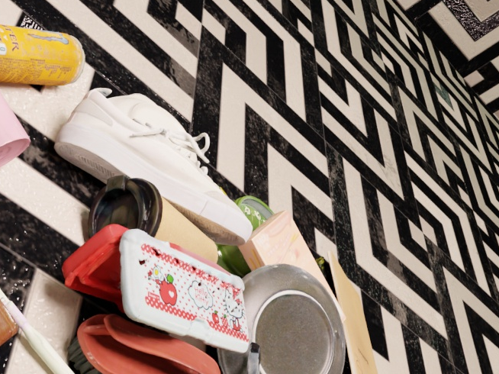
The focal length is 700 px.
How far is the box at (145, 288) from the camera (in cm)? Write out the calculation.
Endpoints: (66, 259), (249, 345)
Real span ≈ 18.9 cm
Span in pixels = √((249 − 66)² + (345 − 259)²) = 202 px
Distance from the camera = focal length × real span ÷ span in pixels = 700 × 18.9 ÷ 202 = 65.5 cm
